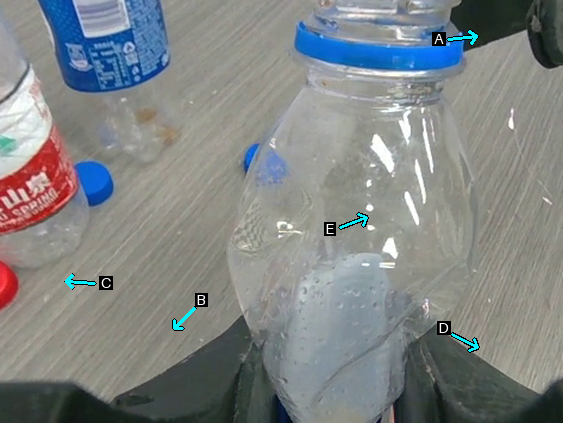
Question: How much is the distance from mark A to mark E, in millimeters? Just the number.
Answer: 105

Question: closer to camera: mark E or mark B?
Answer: mark E

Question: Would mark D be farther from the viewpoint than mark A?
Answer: yes

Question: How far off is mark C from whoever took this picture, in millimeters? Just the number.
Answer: 330

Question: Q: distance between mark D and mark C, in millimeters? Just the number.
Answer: 261

